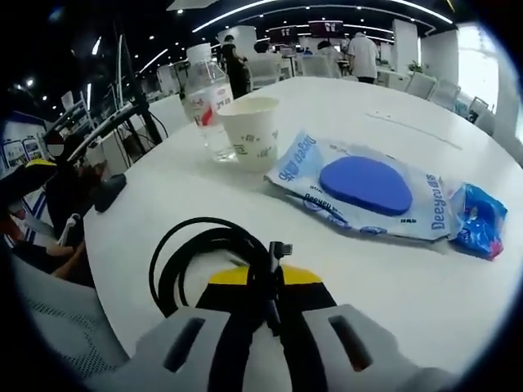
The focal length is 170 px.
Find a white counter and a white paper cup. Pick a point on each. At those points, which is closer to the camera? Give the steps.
White counter: pixel (392, 269), depth ≈ 10.5 cm
White paper cup: pixel (250, 132), depth ≈ 18.0 cm
Comparison: 10.5 < 18.0
Answer: white counter
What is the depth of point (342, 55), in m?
1.716
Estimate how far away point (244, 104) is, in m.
0.199
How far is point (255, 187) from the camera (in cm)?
20.4
